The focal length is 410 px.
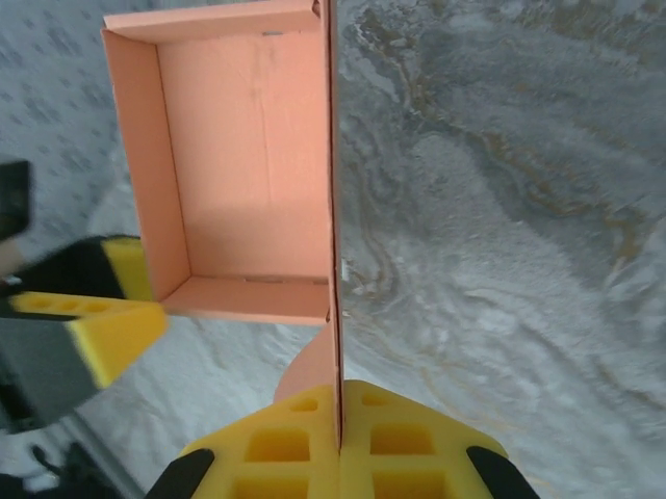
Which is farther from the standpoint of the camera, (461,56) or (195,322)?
(195,322)

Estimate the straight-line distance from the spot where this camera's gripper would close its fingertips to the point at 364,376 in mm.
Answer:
223

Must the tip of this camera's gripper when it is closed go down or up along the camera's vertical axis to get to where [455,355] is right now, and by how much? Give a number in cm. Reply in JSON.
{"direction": "down", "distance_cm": 3.5}

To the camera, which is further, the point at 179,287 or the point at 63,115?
the point at 63,115

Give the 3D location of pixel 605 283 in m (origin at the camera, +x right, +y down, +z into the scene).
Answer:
(0.153, 0.019, 0.227)

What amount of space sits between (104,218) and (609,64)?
0.666m

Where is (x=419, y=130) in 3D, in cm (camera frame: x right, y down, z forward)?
(6.7, -9.4, 32.0)

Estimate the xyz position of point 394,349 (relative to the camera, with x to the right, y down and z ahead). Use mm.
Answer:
(44, 73, 297)

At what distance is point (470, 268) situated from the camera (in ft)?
0.901

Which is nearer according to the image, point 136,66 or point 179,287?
point 136,66

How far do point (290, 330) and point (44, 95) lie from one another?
578 mm

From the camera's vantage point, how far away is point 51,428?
0.598 meters

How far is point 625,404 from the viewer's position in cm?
21.1

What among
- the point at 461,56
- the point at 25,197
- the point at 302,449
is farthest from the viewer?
the point at 461,56

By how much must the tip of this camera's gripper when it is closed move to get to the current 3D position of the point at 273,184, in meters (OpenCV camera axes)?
(-0.030, -0.067, 0.102)

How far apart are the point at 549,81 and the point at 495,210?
0.092 meters

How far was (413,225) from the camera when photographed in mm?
308

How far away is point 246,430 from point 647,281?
23.5cm

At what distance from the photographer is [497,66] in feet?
0.957

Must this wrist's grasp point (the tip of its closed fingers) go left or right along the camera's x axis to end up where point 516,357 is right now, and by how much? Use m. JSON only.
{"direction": "right", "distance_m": 0.110}

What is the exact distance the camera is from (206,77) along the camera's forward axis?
18.6cm

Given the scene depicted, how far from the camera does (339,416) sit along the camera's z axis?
0.231 ft

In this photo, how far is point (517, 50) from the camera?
285 millimetres

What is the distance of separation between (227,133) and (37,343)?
0.123 meters

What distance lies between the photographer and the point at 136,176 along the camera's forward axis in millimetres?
185

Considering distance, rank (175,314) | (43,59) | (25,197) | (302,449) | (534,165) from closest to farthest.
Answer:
(302,449)
(175,314)
(25,197)
(534,165)
(43,59)

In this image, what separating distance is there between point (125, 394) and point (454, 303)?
433 mm
